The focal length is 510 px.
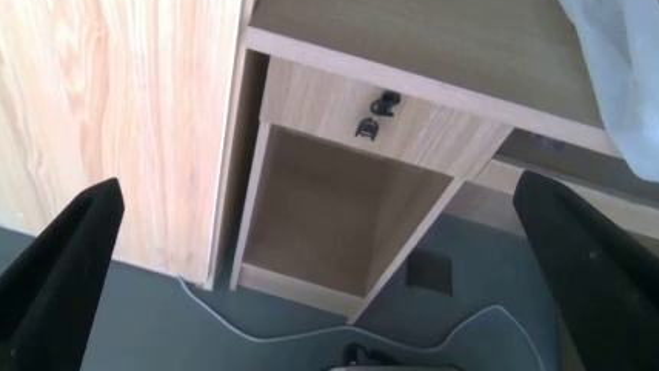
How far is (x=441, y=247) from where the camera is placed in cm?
129.1

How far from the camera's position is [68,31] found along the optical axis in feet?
1.857

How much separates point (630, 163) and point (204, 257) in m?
0.674

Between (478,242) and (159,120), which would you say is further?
(478,242)

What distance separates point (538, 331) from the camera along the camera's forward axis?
121.5cm

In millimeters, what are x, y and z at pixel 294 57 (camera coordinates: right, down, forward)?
(-40, -139, 556)

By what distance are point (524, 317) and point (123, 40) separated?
1.076 m

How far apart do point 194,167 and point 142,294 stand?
0.456 m

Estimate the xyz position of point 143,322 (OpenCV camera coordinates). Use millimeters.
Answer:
(-391, 290, 995)

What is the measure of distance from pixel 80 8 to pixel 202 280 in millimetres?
601

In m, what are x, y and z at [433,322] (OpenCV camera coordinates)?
(0.234, 0.317, 1.161)

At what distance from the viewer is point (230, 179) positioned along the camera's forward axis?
75.9 centimetres

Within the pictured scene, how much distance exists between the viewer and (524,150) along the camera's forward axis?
2.190ft

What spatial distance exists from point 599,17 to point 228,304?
0.828 metres

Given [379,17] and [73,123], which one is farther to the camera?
[73,123]

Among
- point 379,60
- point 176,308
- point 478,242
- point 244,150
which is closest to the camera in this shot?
point 379,60

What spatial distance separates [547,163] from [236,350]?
0.691 metres

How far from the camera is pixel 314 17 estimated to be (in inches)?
22.52

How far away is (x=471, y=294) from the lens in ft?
4.036

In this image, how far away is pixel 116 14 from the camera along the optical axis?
0.541 m

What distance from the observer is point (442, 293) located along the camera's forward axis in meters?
1.211

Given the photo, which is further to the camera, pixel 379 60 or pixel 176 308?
pixel 176 308

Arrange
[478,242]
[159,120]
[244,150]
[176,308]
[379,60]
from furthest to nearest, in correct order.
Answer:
[478,242], [176,308], [244,150], [159,120], [379,60]
